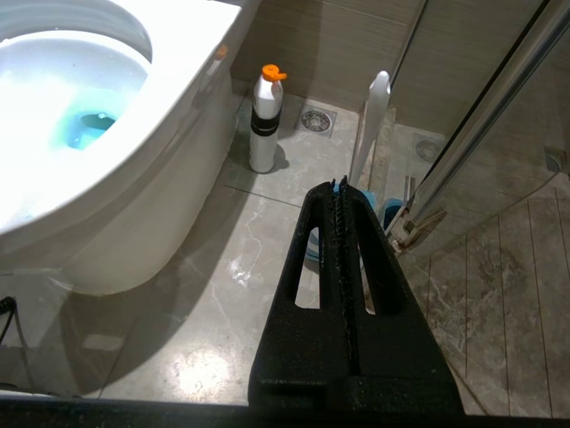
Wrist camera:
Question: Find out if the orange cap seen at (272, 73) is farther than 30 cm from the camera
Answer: yes

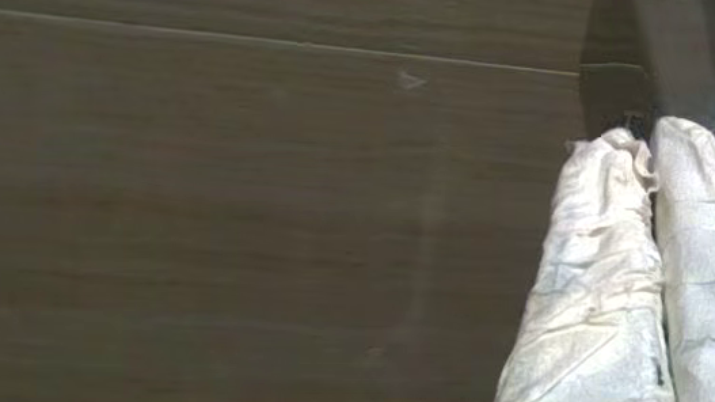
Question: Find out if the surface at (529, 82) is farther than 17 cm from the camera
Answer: yes

